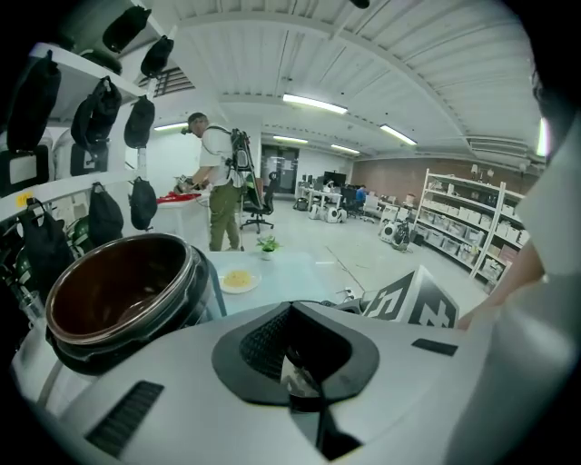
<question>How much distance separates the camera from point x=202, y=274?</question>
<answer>Approximately 15.6 cm</answer>
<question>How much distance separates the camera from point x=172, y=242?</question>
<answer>Approximately 18.6 cm</answer>
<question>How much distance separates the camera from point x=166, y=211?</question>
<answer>Approximately 94.2 cm</answer>
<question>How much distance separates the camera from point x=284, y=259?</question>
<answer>Approximately 56.6 cm</answer>
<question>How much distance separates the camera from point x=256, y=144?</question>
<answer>Approximately 376.9 cm</answer>
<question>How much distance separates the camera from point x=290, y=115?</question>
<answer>Approximately 312.3 cm</answer>
